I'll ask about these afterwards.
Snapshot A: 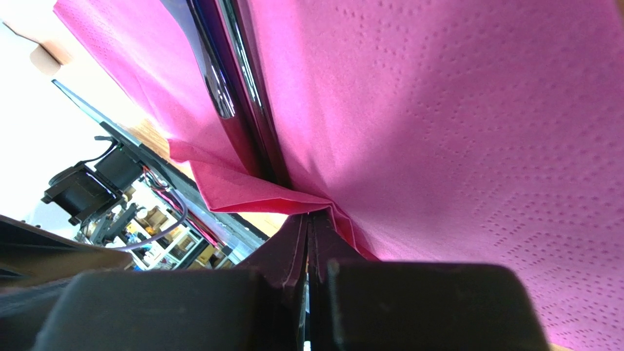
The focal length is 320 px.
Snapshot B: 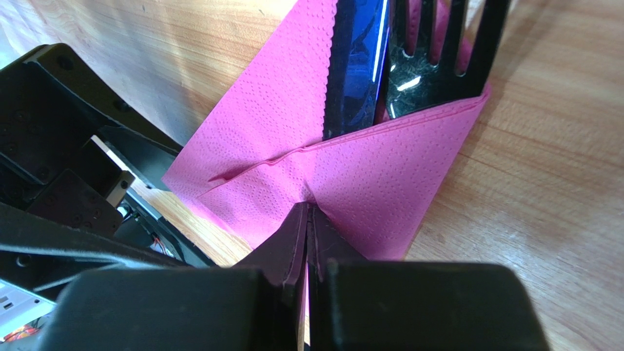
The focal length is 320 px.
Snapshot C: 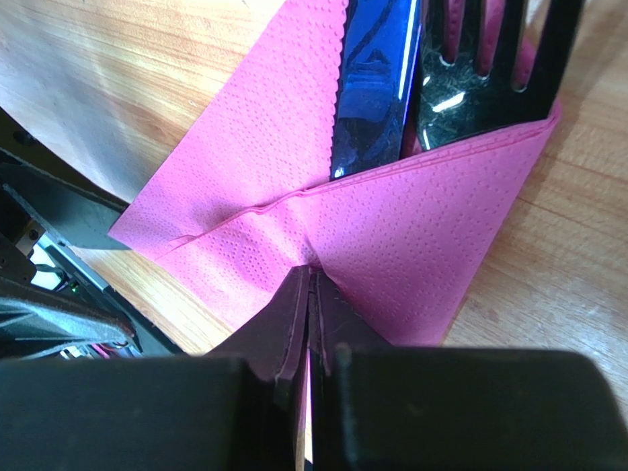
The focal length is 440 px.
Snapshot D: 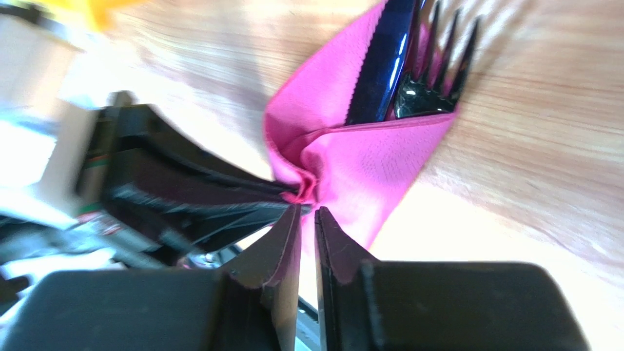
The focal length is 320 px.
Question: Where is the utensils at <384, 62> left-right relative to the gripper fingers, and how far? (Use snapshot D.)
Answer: Right: 3.1 cm.

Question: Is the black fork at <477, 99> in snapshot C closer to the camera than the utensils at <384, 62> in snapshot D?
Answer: Yes.

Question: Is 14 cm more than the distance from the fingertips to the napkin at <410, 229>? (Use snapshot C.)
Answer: Yes.

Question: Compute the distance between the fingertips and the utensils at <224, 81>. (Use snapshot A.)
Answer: 7.1 cm.

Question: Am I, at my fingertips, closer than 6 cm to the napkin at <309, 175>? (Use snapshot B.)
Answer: Yes.

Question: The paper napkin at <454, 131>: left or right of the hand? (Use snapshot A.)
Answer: Right.

